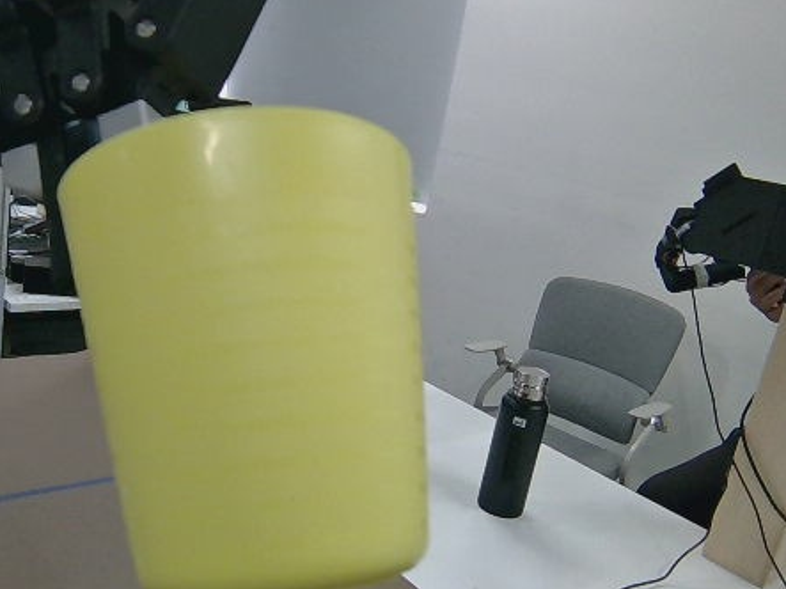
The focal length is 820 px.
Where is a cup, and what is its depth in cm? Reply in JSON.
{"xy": [243, 236], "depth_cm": 14.5}
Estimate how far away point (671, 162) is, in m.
2.601
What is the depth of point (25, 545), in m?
0.815
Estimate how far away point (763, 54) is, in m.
2.365
